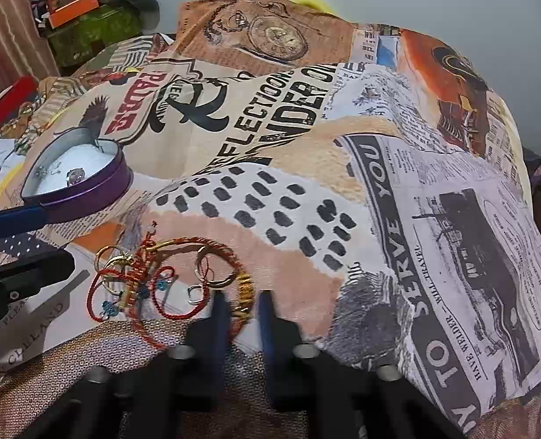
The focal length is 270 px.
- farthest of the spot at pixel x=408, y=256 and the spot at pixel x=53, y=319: spot at pixel x=408, y=256
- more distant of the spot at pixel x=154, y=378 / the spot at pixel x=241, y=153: spot at pixel x=241, y=153
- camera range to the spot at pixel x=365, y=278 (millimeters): 133
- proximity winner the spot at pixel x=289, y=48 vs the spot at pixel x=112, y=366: spot at pixel x=112, y=366
